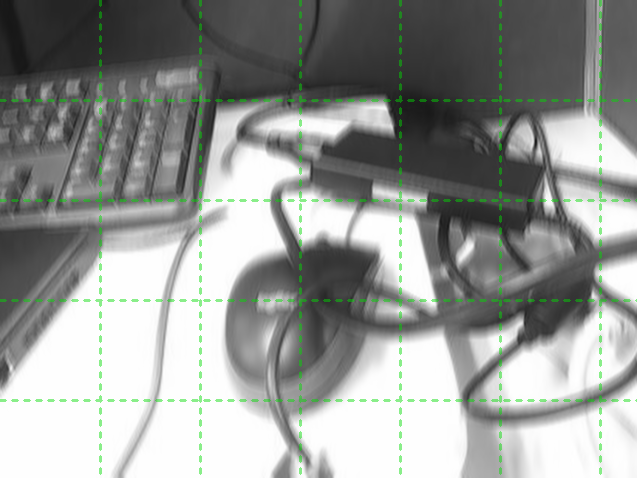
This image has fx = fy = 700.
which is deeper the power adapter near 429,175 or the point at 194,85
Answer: the point at 194,85
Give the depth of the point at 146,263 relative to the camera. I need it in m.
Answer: 0.392 m
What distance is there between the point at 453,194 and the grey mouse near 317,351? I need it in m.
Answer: 0.149 m
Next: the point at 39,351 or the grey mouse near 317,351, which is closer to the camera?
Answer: the grey mouse near 317,351
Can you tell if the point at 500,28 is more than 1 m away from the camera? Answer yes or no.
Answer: no
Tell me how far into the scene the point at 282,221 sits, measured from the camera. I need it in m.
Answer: 0.344 m
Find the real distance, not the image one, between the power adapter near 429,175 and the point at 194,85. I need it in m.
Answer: 0.198 m
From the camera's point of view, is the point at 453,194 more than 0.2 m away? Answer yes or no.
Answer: yes
